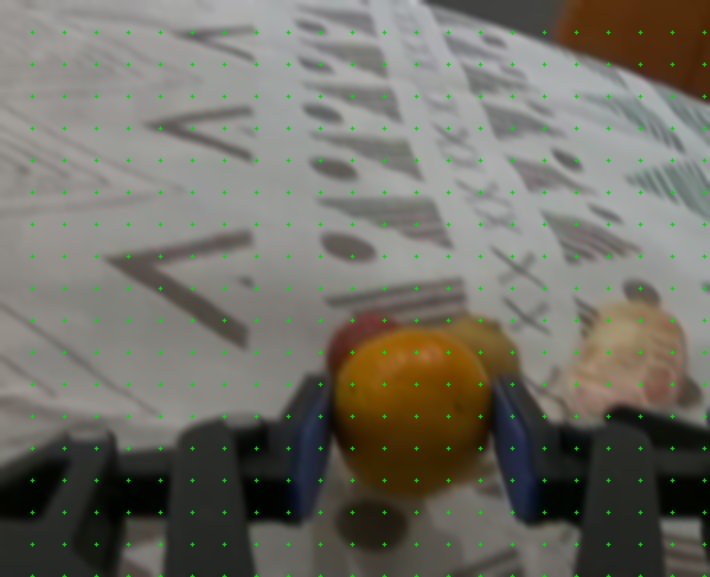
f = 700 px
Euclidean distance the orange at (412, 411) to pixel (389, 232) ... 11.5 centimeters
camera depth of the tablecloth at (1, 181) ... 20.5 centimeters
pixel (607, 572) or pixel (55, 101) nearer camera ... Pixel (607, 572)
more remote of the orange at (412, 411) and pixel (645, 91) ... Pixel (645, 91)
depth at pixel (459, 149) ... 30.9 centimeters
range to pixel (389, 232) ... 24.1 centimeters
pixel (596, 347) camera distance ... 22.6 centimeters
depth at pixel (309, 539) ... 15.8 centimeters
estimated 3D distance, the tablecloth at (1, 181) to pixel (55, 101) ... 5.6 centimeters
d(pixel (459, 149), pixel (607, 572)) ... 26.3 centimeters
